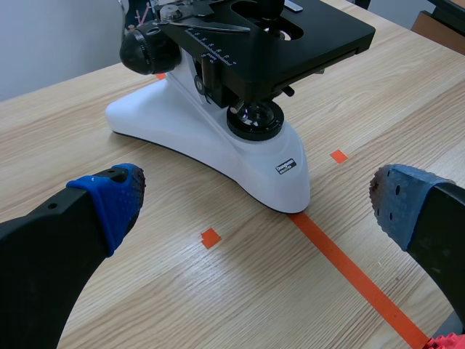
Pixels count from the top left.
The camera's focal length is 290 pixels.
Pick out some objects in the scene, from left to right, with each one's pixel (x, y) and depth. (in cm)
1. orange tape strip: [210, 237], 32.5 cm
2. orange tape strip: [338, 155], 40.7 cm
3. orange tape strip: [377, 299], 29.0 cm

